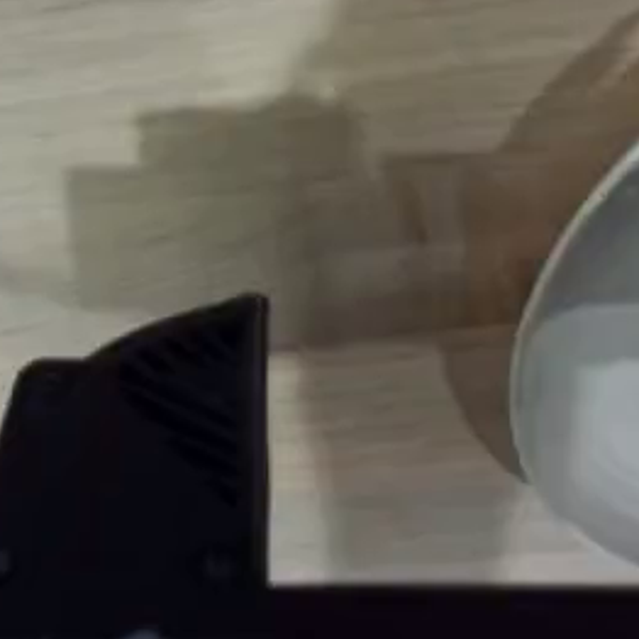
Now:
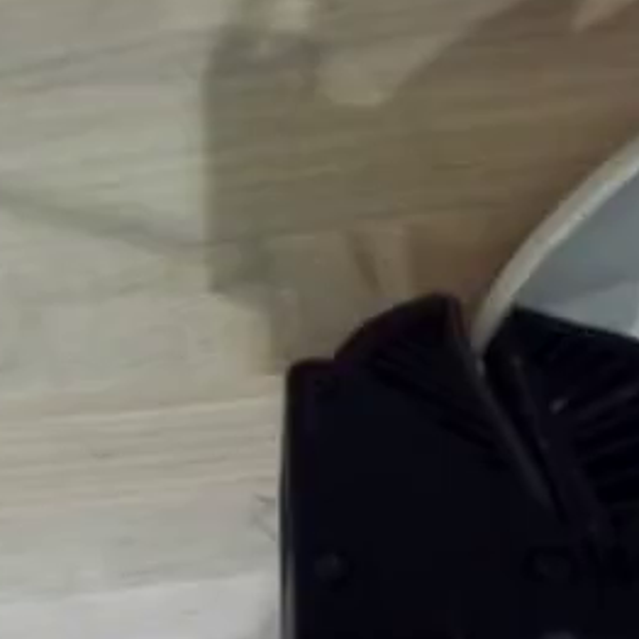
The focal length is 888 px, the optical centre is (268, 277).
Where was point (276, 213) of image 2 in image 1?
[318, 156]
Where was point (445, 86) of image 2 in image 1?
[503, 11]
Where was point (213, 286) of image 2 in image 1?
[248, 237]
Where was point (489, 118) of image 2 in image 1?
[550, 49]
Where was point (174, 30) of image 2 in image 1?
out of view
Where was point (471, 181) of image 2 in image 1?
[530, 122]
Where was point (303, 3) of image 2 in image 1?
out of view
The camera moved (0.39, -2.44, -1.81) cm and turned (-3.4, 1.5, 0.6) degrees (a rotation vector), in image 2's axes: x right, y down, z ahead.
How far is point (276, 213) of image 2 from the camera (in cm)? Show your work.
Same point in image 1: (318, 156)
Lens distortion: small
With the camera's turn undone = (318, 156) rotated by (3.4, -1.5, -0.6) degrees = (294, 102)
Parallax in y = 102 − 213 = -111 px
Pixels from centre = 102 − 277 = -175 px
Depth = (focal length × move down − pixels from centre × move ahead) ÷ parallax = (888 × (-2.44) − (-175) × (-1.81)) ÷ (-111) = (-2166.72 − 316.75) ÷ (-111) = -2483.47 ÷ (-111) = 22.4 cm
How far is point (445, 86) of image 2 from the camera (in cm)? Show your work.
Same point in image 1: (503, 11)
Lens distortion: small
With the camera's turn undone = (503, 11) rotated by (3.4, -1.5, -0.6) degrees = (480, -48)
Parallax in y = -48 − 86 = -134 px
Pixels from centre = -48 − 277 = -325 px
Depth = (focal length × move down − pixels from centre × move ahead) ÷ parallax = (888 × (-2.44) − (-325) × (-1.81)) ÷ (-134) = (-2166.72 − 588.25) ÷ (-134) = -2754.97 ÷ (-134) = 20.6 cm
